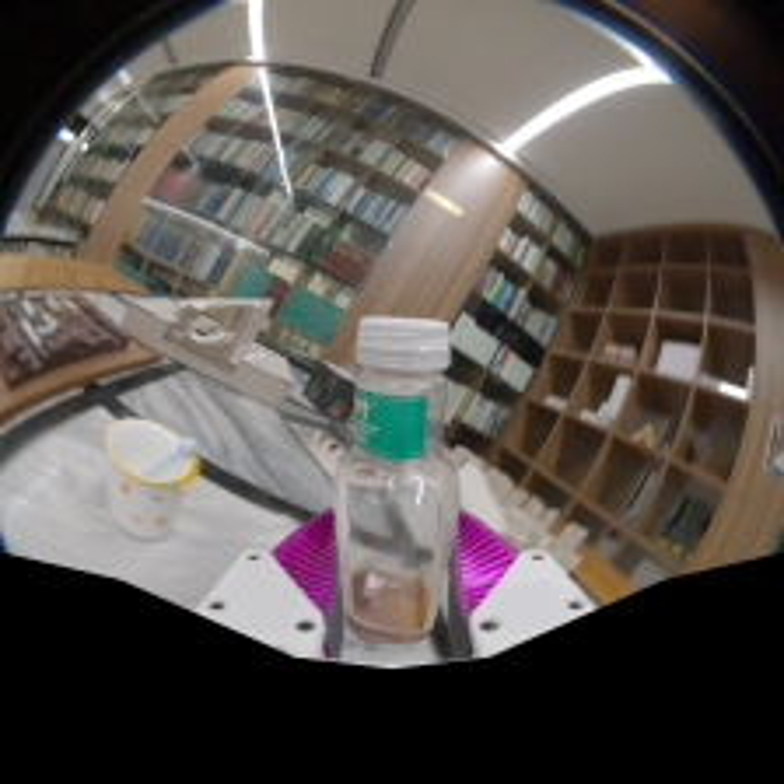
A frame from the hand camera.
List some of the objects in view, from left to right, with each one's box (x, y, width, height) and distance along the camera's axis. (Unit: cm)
light blue spoon: [140, 438, 56, 42]; 24.0 cm
book: [228, 259, 45, 39]; 200.5 cm
book: [266, 276, 24, 42]; 206.0 cm
book: [360, 140, 28, 24]; 190.7 cm

